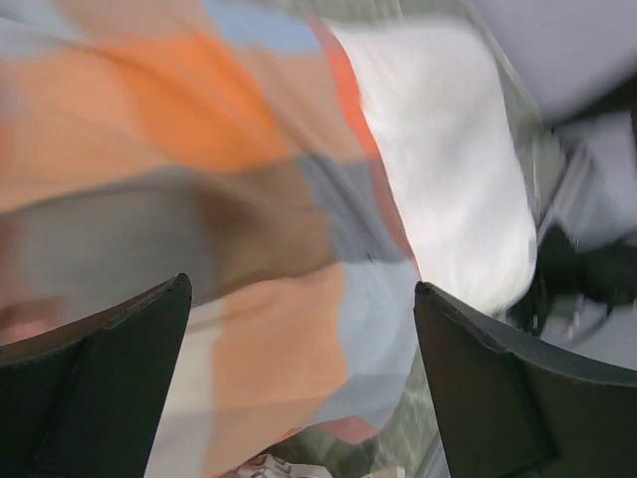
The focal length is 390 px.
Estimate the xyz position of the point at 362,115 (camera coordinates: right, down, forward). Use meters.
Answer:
(0.045, -0.124, 0.382)

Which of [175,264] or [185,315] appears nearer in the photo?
[185,315]

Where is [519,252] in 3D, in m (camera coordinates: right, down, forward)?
(0.264, 0.014, 0.506)

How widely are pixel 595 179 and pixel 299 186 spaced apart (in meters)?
0.666

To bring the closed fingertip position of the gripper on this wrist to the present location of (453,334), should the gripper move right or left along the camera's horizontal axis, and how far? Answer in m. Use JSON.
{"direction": "right", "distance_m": 0.043}

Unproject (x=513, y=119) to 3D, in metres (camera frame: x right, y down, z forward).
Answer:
(0.312, -0.193, 0.615)

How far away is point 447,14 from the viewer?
561 mm

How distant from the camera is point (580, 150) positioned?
2.298 ft

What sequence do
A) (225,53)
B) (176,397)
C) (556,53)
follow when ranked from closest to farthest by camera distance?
1. (176,397)
2. (225,53)
3. (556,53)

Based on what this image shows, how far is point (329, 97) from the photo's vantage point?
0.360 m

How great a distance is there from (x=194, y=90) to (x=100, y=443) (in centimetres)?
25.9

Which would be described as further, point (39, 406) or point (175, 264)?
point (175, 264)

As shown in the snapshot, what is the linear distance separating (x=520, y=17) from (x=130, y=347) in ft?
2.467

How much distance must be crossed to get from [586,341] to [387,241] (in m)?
0.500

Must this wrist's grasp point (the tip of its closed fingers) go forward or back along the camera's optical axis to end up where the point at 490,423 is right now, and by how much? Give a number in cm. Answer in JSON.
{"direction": "back", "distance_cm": 6.6}

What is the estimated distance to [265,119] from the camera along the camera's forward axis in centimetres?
31.7

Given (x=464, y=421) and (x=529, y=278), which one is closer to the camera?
(x=464, y=421)

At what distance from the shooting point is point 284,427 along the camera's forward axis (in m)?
0.281

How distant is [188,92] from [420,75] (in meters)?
0.264

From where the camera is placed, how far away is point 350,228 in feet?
1.133

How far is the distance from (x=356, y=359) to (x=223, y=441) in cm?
11.9

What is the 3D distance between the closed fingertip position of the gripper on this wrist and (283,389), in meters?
0.158

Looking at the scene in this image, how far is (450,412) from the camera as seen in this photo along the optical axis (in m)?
0.109

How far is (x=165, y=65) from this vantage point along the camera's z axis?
0.922 ft

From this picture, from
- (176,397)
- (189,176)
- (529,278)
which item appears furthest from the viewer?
(529,278)

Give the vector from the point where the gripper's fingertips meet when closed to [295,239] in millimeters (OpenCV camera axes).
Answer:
(-12, -19, 161)

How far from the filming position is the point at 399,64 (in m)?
0.415
